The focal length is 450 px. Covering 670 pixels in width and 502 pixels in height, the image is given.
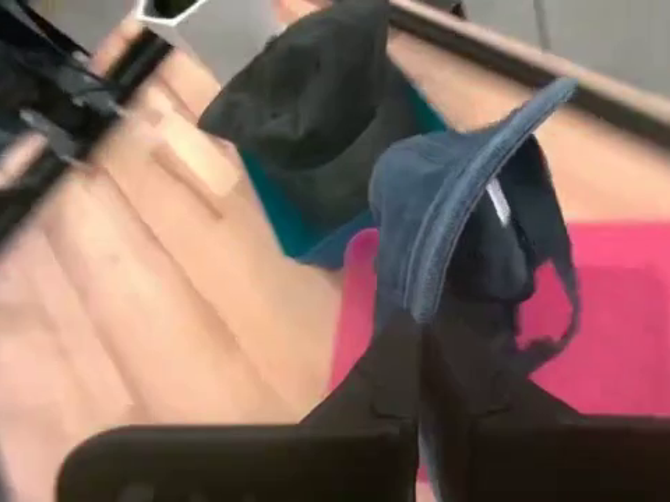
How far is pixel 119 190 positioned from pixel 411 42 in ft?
1.483

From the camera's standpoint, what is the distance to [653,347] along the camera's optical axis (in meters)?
0.312

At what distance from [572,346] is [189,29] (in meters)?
0.492

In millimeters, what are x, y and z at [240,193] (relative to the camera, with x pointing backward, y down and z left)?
(-561, -70, 113)

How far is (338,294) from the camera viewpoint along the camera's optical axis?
45.0cm

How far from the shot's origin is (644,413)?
0.991ft

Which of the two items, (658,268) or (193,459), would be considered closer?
(193,459)

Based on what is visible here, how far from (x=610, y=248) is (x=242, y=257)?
37.3cm

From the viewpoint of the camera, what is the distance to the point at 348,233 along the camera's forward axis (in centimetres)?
40.7

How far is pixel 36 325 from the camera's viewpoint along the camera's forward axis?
0.650 meters

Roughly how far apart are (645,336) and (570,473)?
35.4cm

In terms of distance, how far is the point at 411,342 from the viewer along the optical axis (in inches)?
3.33

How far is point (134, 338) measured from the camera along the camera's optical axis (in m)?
0.557

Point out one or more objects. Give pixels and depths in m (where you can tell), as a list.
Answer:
- hat [468, 209]
- bin [628, 321]: 0.325 m

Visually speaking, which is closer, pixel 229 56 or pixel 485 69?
pixel 485 69

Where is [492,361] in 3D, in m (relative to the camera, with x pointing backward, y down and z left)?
(-0.075, 0.019, -0.027)

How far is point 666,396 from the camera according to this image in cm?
29.9

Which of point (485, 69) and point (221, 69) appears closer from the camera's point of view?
point (485, 69)
